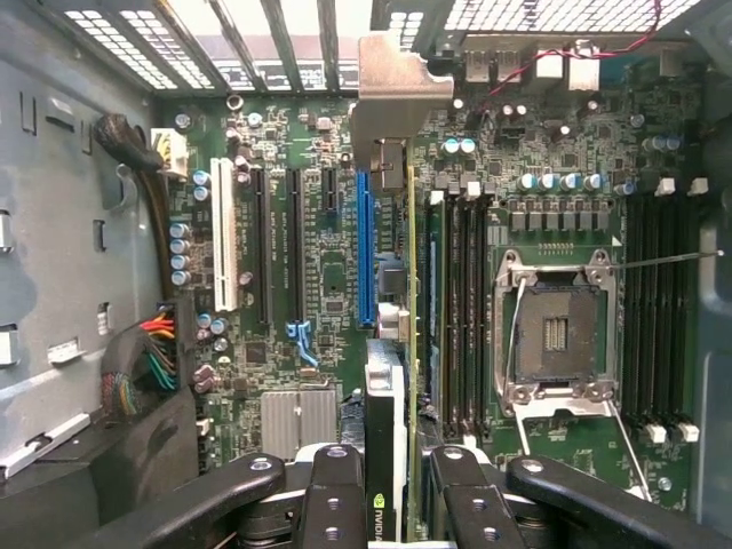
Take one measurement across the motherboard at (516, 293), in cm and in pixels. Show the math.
Physical size ≈ 30.3 cm
Edges: (196, 305), (692, 287)
Size in the image = √((692 - 196)² + (305 - 287)²) = 496 px
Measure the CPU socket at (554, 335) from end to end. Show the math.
Physical size ≈ 8.9 cm
Edges: (554, 265), (554, 414)
Size in the image = 414 - 265 = 149 px
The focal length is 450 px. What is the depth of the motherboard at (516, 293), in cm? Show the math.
Depth = focal length × physical size / size in the image = 450 × 30.3 / 496 = 27.5 cm
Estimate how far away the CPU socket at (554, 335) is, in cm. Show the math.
Depth = focal length × physical size / size in the image = 450 × 8.9 / 149 = 26.9 cm
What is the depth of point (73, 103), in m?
0.187
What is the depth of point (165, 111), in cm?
25.9
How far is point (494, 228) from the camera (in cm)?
27.1
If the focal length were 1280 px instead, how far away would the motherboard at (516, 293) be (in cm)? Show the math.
Depth = focal length × physical size / size in the image = 1280 × 30.3 / 496 = 78.2 cm
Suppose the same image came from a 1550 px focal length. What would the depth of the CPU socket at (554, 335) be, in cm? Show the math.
Depth = focal length × physical size / size in the image = 1550 × 8.9 / 149 = 92.6 cm
